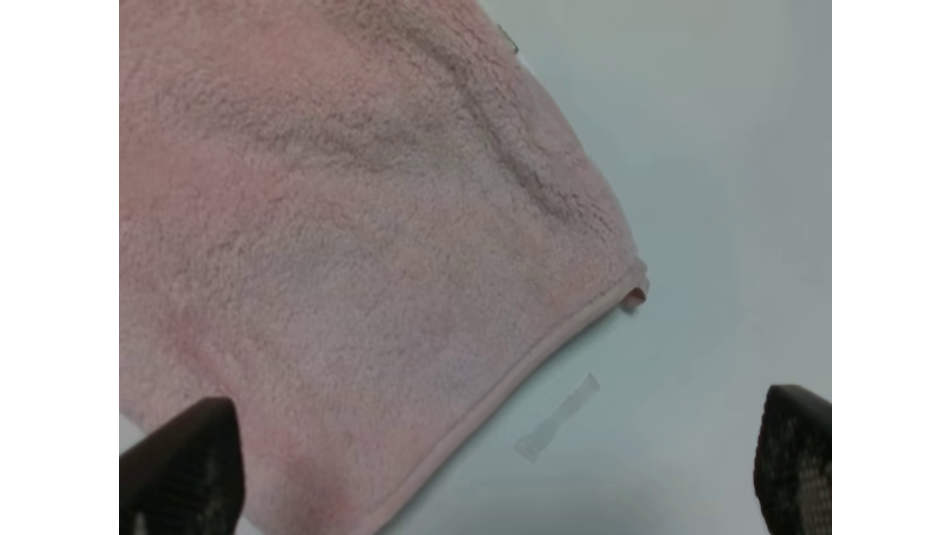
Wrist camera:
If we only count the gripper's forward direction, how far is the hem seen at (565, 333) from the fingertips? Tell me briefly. 4.0 inches.
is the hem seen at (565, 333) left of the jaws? no
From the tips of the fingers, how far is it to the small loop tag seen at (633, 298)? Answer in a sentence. I'd put it at 5.6 inches.
